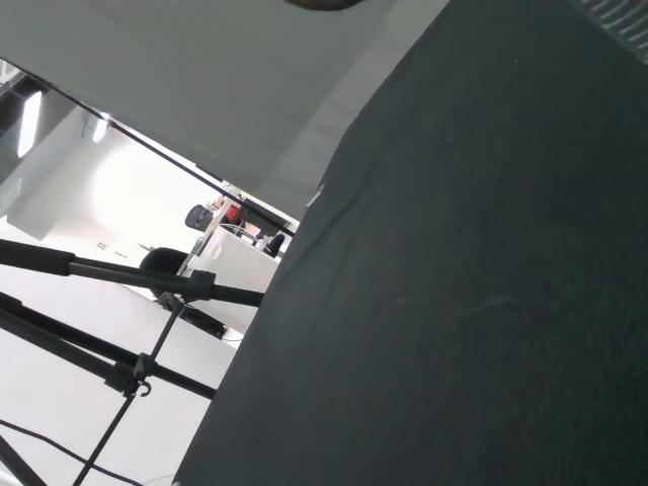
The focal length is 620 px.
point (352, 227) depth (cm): 53.0
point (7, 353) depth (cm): 194.3
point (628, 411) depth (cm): 15.1
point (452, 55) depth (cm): 56.4
